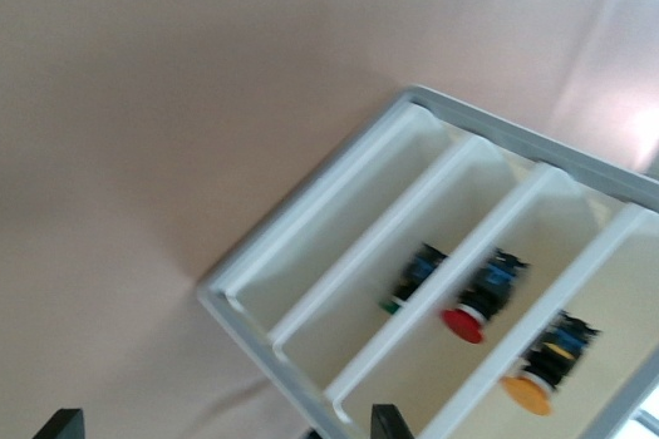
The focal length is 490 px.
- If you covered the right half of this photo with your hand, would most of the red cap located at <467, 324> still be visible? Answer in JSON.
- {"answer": "no"}
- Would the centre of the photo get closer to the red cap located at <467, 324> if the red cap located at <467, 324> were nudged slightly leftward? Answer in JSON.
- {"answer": "yes"}
